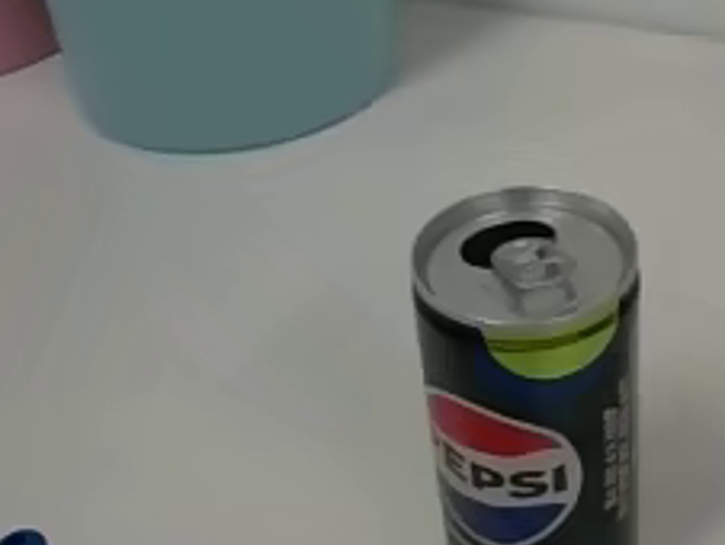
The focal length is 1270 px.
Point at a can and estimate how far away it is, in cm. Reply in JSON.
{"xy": [527, 335], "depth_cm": 27.0}
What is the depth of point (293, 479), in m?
0.37
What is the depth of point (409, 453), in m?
0.38
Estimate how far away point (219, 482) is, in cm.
37.5
